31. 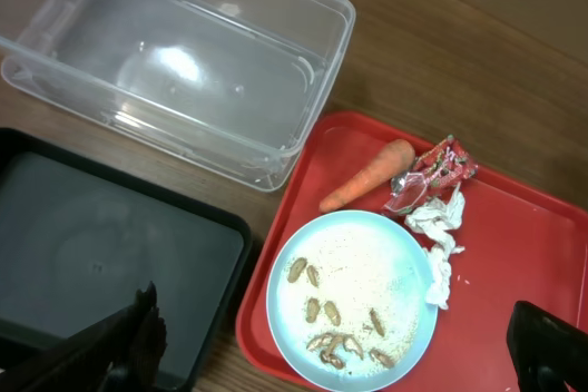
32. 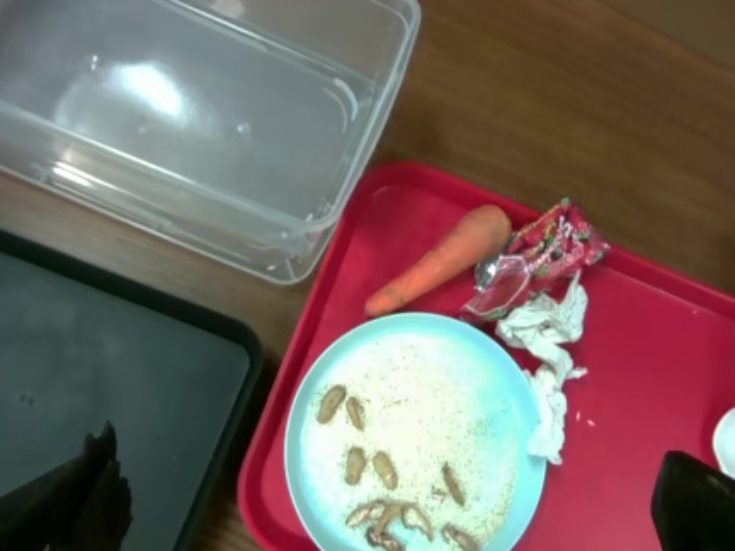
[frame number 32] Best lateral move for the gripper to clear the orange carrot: left.
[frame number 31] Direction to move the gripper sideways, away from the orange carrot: left.
